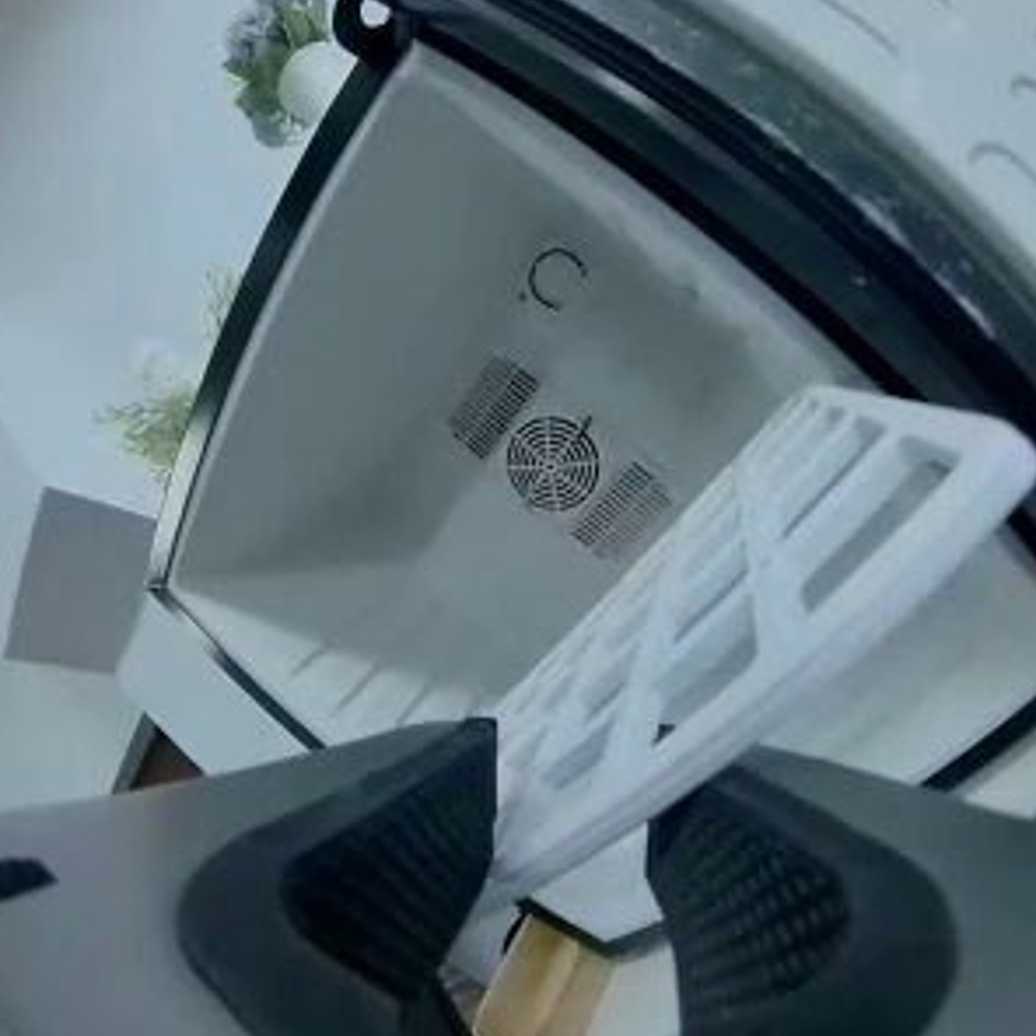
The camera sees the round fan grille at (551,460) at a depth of 43.2 centimeters.
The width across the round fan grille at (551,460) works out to 7.7 centimeters.
